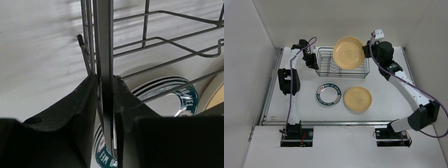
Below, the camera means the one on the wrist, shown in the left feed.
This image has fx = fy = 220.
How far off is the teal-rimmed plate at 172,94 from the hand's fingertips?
21.0cm.
